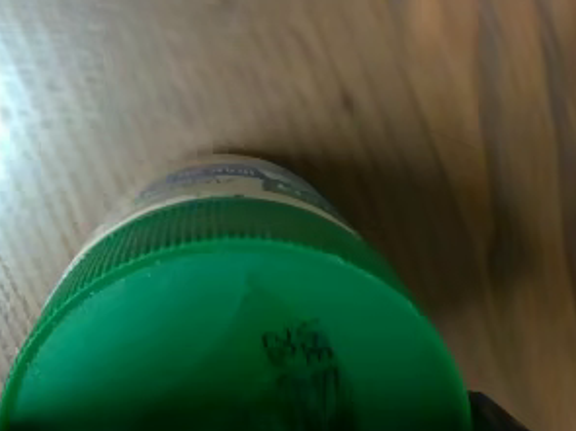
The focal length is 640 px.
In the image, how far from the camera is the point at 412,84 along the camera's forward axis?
160mm

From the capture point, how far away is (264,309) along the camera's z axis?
80 mm

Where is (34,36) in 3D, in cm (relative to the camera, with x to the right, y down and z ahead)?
(-6.2, -4.4, 15.0)

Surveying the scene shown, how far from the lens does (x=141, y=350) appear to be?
0.08 meters

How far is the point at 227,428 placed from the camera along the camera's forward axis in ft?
0.27

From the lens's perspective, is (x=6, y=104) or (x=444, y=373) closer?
(x=444, y=373)

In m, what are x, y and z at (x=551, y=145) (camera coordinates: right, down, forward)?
(0.065, -0.017, 0.166)

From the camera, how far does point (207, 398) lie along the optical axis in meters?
0.08

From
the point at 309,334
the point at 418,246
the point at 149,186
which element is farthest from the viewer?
the point at 418,246

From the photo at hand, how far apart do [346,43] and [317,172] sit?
0.105 ft

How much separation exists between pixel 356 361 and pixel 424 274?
3.60 inches

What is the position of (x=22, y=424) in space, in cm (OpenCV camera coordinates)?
(-3.5, 2.7, 7.9)

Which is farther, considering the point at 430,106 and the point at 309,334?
the point at 430,106

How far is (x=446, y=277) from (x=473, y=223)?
16mm

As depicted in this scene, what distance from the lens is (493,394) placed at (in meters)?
0.18

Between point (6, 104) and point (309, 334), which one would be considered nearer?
point (309, 334)

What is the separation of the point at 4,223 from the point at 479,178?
0.403ft

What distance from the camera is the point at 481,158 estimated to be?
0.17 m

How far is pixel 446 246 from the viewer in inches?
6.66

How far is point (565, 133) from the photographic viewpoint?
0.543 ft

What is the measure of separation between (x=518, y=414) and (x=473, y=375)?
18 millimetres

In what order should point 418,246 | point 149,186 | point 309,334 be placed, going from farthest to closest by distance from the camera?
point 418,246 → point 149,186 → point 309,334

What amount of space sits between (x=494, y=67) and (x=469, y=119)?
0.54 inches
